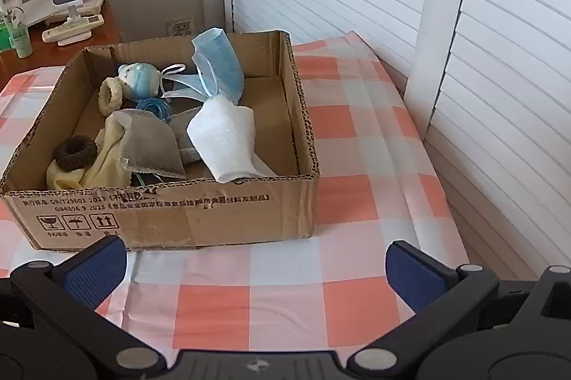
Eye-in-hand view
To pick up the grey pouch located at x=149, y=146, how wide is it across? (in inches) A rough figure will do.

Approximately 2in

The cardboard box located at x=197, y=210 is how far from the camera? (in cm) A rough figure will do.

Approximately 29cm

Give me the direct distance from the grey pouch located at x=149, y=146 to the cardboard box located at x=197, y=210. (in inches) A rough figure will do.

Approximately 4in

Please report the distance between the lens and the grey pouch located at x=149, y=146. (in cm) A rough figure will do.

Approximately 36cm

